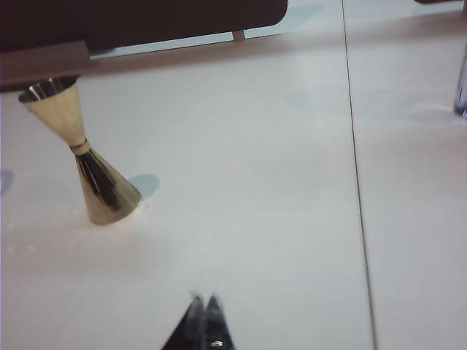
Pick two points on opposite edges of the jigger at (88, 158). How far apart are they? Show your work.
Physical span ≈ 13.2 cm
Edge pixels: (43, 81), (123, 216)
Apparent span = √((123 − 43)² + (216 − 81)²) = 157 px
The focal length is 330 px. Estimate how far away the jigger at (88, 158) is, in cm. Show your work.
Depth = focal length × physical span / apparent span = 330 × 13.2 / 157 = 27.7 cm
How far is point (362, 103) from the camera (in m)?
0.396
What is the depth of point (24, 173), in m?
0.420
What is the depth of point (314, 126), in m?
0.376
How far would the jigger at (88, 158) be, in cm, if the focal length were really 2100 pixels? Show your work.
Depth = focal length × physical span / apparent span = 2100 × 13.2 / 157 = 176.6 cm
